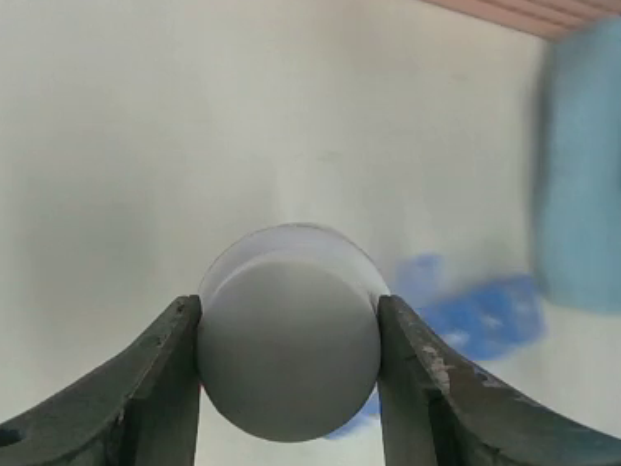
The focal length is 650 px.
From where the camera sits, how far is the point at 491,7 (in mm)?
423

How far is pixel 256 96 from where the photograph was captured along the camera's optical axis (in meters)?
0.344

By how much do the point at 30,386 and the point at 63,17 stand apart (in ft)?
0.551

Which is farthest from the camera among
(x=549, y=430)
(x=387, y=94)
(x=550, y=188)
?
(x=550, y=188)

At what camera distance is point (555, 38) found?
0.471 m

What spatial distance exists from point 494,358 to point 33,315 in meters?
0.248

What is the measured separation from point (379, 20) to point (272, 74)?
0.091 m

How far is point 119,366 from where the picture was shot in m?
0.102

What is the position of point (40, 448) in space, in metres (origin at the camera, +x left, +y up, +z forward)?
(0.029, -0.023, 0.069)

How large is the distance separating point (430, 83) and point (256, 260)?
0.311 m

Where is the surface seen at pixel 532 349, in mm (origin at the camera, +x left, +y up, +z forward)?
(-144, -76, 419)

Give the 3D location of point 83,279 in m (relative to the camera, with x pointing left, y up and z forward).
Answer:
(0.101, -0.020, 0.283)

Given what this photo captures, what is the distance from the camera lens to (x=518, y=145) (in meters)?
0.443

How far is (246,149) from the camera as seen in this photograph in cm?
33.6

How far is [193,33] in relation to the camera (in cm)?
33.1

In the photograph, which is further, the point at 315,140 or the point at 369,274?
the point at 315,140

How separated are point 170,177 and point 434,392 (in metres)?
0.243

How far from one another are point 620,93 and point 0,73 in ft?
1.330

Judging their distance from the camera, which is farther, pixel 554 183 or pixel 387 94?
pixel 554 183

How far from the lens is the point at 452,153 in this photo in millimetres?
410

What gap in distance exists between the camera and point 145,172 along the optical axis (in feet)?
1.003

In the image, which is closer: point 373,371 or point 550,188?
point 373,371

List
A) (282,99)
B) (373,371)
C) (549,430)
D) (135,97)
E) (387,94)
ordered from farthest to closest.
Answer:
(387,94) → (282,99) → (135,97) → (373,371) → (549,430)
